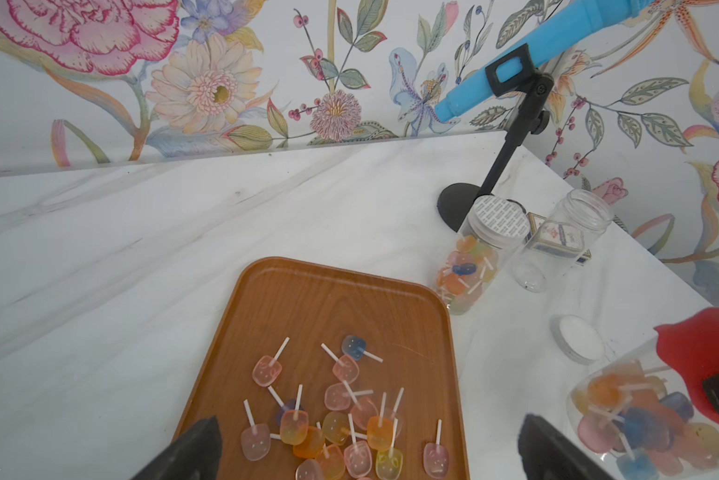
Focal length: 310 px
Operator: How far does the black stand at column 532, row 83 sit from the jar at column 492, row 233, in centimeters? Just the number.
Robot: 20.5
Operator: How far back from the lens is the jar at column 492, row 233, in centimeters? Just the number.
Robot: 27.2
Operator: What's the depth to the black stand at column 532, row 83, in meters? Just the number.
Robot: 0.359
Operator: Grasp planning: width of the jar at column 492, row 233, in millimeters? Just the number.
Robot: 47
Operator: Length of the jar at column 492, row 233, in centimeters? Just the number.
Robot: 12.3
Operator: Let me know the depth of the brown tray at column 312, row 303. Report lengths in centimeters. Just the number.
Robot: 32.1
